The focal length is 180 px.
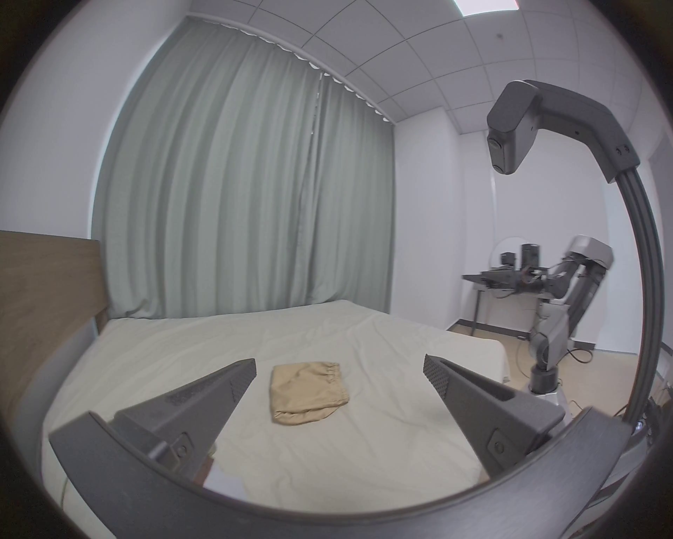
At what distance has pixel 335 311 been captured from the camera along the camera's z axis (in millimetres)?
1472

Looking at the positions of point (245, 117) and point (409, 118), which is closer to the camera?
point (245, 117)

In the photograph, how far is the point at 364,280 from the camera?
2053mm

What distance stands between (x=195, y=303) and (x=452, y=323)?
2668 millimetres

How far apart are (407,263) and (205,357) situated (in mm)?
2193

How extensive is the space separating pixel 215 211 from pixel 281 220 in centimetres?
50.4

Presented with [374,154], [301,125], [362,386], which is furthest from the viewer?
[374,154]

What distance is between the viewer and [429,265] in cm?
201.8

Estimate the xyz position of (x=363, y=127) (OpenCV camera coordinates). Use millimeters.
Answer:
(328, -1711, 1835)

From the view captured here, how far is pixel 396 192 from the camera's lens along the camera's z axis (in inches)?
89.30

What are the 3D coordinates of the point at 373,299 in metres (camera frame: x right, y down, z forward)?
(0.451, 0.353, 2.177)

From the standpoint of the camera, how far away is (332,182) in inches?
63.98

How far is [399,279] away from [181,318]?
2266mm

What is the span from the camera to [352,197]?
1807 mm

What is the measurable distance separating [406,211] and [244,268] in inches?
77.55

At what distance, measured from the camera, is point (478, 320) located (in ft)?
6.75

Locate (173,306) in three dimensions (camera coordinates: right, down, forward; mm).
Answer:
(-1067, 241, 930)

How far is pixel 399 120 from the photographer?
2.15 m

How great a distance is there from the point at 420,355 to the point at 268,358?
0.70 meters

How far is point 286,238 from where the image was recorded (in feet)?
4.73

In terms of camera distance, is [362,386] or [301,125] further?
[301,125]

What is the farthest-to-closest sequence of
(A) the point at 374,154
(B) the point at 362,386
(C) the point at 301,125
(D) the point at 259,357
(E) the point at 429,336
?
1. (A) the point at 374,154
2. (C) the point at 301,125
3. (E) the point at 429,336
4. (D) the point at 259,357
5. (B) the point at 362,386
